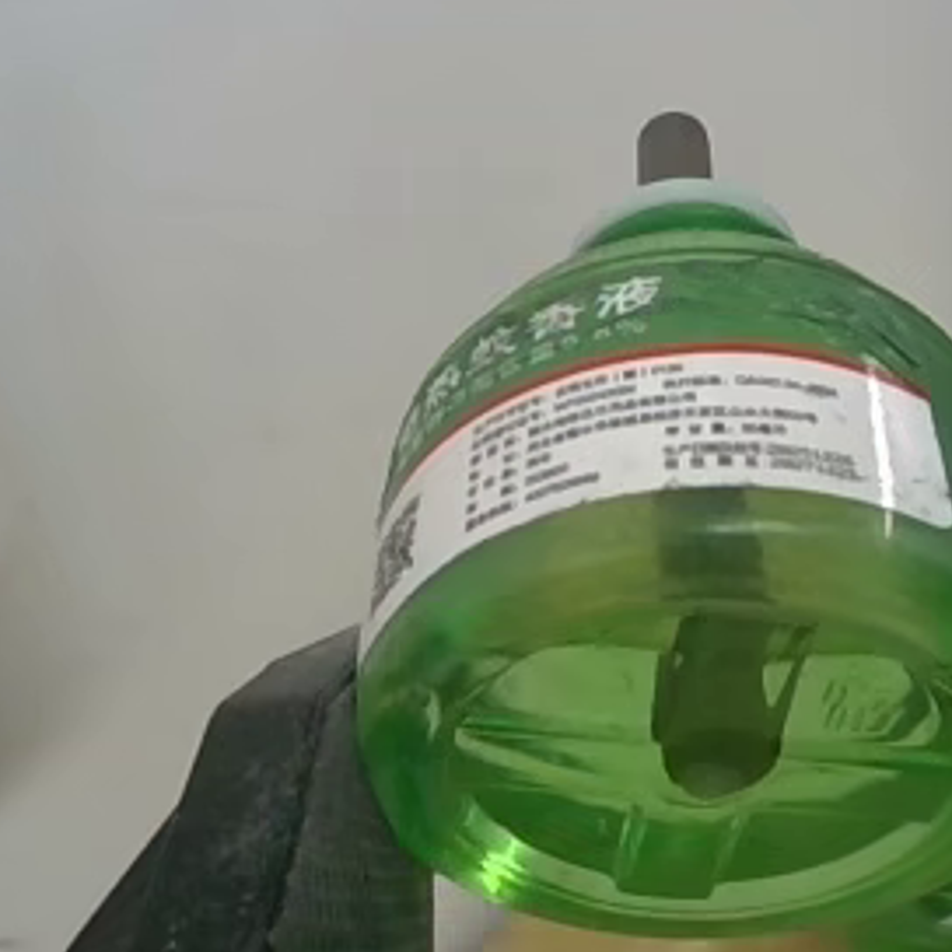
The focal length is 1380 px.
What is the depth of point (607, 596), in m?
0.08
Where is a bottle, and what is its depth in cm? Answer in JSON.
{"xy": [708, 652], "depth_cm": 7.9}
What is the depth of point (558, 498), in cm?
7.8
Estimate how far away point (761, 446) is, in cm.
7.8
